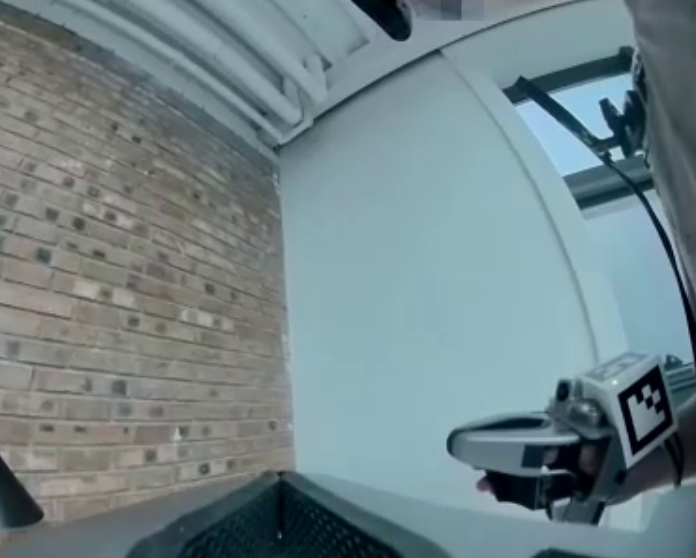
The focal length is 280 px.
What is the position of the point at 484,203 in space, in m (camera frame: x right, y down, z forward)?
(0.490, -0.272, 1.018)

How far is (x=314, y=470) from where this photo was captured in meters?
0.931

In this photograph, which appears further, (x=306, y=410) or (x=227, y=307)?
(x=306, y=410)

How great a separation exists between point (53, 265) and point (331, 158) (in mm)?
1319

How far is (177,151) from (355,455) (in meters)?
1.350

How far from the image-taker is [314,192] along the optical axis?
1445 mm

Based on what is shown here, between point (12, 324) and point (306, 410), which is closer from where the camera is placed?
point (12, 324)

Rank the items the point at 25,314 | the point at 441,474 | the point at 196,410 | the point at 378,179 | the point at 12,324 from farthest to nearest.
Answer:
the point at 378,179 → the point at 441,474 → the point at 196,410 → the point at 25,314 → the point at 12,324

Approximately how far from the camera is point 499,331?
2.795ft

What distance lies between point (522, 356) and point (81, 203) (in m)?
1.332

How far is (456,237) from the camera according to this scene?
1.025m

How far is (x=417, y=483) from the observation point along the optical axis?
2.538 feet

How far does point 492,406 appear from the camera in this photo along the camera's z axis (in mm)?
779

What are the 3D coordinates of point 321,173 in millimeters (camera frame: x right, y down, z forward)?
(-121, -547, 1464)

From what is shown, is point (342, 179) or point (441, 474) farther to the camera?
point (342, 179)

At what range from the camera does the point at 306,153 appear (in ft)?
5.199

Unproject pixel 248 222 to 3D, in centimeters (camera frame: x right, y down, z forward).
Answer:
(-43.4, -26.4, 122.1)

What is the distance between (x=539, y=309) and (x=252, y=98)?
4.859 ft

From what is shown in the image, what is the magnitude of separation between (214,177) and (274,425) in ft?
3.481

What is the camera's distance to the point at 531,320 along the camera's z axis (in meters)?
0.822

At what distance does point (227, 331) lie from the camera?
0.899 meters

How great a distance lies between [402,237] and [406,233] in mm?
20

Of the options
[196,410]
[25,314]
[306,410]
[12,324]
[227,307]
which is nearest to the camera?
[12,324]
